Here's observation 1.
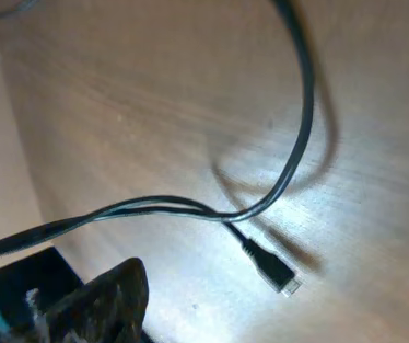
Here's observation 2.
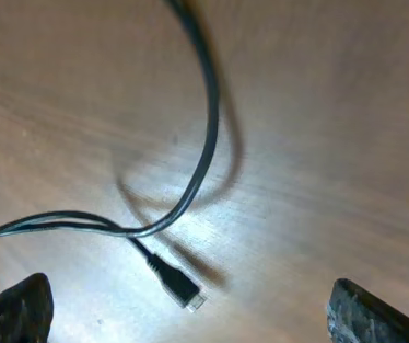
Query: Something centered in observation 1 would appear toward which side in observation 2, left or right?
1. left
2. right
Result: 1
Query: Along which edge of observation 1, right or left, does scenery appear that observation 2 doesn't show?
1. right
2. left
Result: 2
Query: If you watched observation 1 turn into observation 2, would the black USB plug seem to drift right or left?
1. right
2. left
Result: 2
